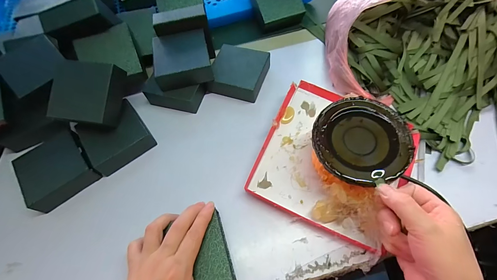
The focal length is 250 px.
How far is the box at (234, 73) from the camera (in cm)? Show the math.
Opposite edges: (211, 64), (265, 77)
Real span ≈ 9.9 cm
Apparent span = √((265 - 211)² + (77 - 64)²) = 56 px
Distance from the camera = focal length · real span / apparent span = 250 · 9.9 / 56 = 44.2 cm
